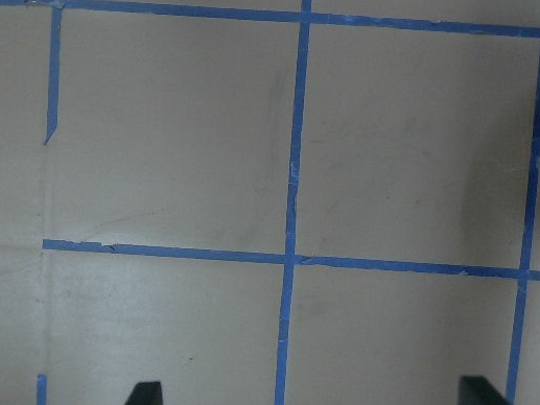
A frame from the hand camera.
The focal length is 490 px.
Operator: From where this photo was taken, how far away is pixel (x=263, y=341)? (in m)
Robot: 0.490 m
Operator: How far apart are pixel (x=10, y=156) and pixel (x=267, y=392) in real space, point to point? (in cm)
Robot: 35.1 cm
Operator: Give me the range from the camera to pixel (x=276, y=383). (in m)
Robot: 0.492 m
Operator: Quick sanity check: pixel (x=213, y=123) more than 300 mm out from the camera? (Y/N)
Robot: Y
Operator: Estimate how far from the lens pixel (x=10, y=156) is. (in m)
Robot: 0.485 m
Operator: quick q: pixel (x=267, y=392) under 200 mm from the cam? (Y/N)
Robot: N
